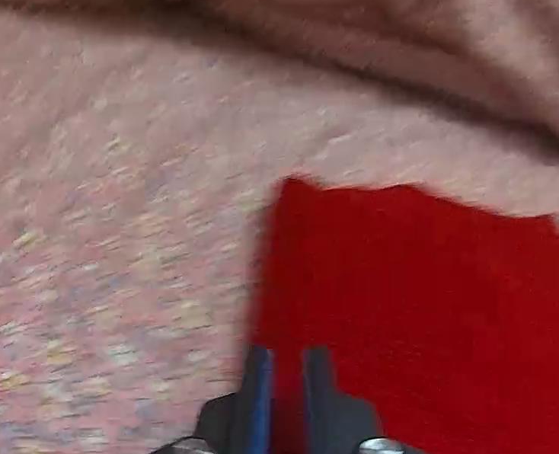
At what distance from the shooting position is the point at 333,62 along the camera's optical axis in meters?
0.302

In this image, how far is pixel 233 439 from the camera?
81 mm

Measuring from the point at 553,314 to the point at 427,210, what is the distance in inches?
3.20

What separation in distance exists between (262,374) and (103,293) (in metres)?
0.071

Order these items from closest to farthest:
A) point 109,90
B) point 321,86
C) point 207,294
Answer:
point 207,294, point 109,90, point 321,86

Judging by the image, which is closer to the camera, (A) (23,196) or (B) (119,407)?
(B) (119,407)

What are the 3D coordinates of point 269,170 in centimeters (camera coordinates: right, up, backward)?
(-0.5, 2.6, -21.4)

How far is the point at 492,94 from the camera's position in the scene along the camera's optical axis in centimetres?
30.8

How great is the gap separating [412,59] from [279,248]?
18.7 centimetres

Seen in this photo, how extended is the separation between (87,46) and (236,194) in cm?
13.6

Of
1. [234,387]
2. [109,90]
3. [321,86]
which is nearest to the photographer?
[234,387]

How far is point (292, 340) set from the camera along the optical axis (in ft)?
0.502

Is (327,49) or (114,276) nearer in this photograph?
(114,276)

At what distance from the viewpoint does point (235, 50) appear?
281 millimetres

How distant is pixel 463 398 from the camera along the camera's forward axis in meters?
0.150

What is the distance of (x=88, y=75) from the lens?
22.2 centimetres

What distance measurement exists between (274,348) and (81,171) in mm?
105

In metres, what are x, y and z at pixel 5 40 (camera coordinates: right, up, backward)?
(-0.159, 0.109, -0.224)

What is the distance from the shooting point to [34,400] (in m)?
0.114

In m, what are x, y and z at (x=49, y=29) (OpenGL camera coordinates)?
(-0.140, 0.121, -0.244)

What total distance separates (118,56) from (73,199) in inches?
4.42

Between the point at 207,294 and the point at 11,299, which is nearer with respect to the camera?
the point at 11,299

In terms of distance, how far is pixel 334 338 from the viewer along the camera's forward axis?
15.7 centimetres
